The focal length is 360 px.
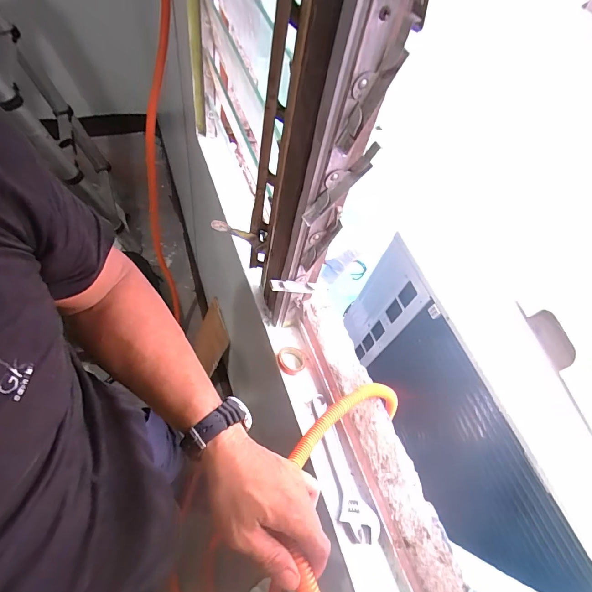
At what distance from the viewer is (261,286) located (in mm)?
629

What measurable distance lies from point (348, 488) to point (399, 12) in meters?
0.523

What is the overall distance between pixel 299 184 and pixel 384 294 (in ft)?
1.925

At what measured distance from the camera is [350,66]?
0.259m

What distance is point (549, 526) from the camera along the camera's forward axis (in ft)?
1.988

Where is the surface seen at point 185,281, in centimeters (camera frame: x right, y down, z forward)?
(-51.5, -6.9, 166.8)

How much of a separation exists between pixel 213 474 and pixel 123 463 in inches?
3.86

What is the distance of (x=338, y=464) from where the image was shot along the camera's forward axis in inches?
19.95

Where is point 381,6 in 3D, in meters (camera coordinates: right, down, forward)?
(0.056, -0.191, 0.236)

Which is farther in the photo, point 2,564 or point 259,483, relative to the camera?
point 259,483

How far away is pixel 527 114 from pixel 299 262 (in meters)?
0.487

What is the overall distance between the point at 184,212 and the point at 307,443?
54.27 inches

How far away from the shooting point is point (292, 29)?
308 mm

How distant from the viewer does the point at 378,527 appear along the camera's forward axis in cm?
47.3

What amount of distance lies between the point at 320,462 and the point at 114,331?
1.064 ft

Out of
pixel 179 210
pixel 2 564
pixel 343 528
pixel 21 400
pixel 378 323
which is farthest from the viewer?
pixel 179 210

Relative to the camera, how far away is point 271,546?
311 mm

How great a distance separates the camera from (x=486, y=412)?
723 millimetres

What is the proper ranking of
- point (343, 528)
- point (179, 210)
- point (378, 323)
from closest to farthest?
1. point (343, 528)
2. point (378, 323)
3. point (179, 210)

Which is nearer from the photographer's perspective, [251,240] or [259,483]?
[259,483]

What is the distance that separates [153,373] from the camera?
0.360 metres

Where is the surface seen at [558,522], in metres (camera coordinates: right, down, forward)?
(0.433, 0.375, 0.592)

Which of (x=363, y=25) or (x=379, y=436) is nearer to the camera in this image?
(x=363, y=25)
